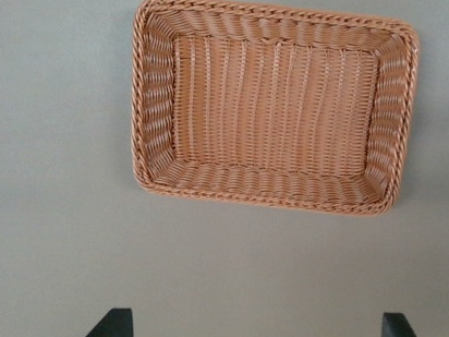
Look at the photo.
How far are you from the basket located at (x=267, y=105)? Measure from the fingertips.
17.5 inches.
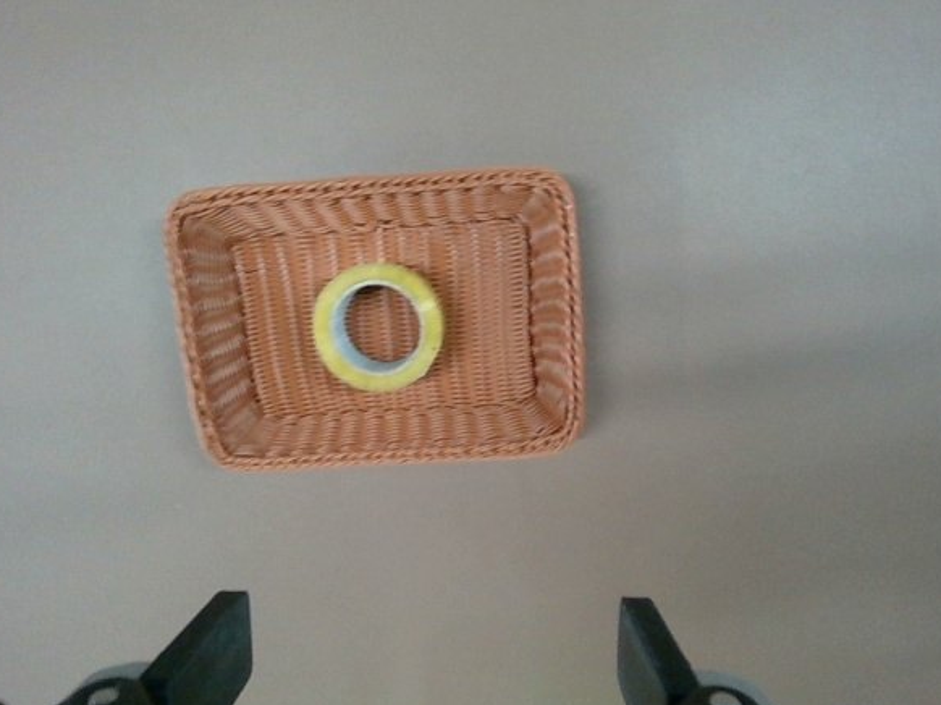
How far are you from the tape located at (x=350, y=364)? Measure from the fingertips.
16.3 inches.
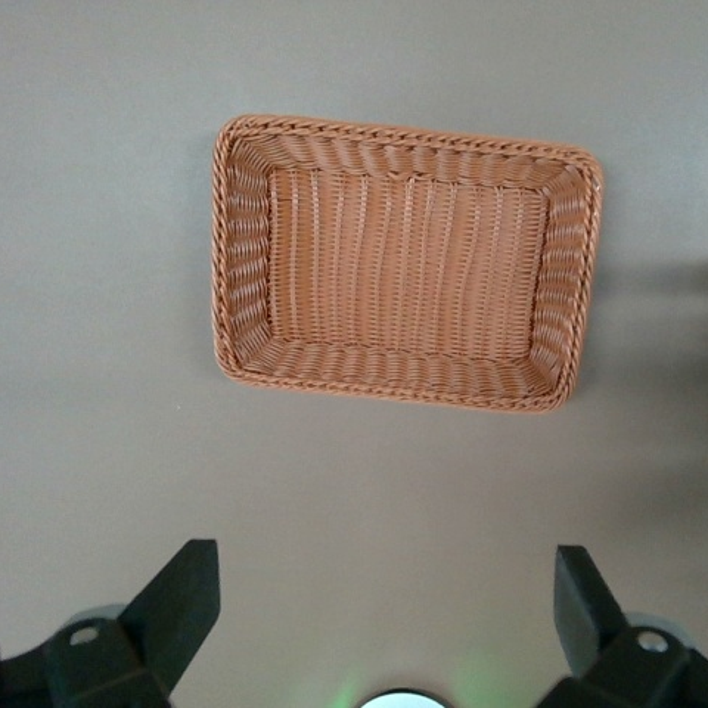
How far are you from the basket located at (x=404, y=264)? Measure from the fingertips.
17.4 inches.
